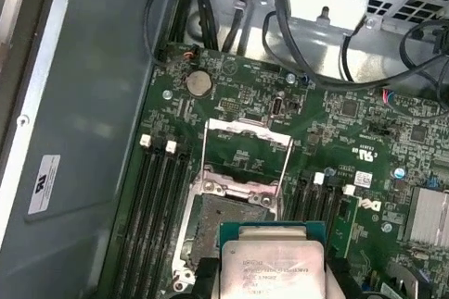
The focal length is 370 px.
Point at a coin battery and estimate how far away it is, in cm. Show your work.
Position in the image: (199, 81)
Endpoints: (195, 69), (202, 96)
Size in pixels = √((202 − 195)² + (96 − 69)²) = 28 px
Real size ≈ 2.2 cm
Depth = focal length × real size ÷ size in pixels = 370 × 2.2 ÷ 28 = 29.1 cm
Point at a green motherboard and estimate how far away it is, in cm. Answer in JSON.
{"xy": [376, 137], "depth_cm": 29.5}
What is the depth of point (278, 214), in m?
0.286
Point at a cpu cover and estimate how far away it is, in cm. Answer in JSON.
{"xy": [234, 187], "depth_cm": 28.5}
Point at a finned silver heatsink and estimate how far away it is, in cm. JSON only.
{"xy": [439, 220], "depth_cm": 27.9}
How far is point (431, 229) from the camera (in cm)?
27.8
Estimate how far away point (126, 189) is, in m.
0.294
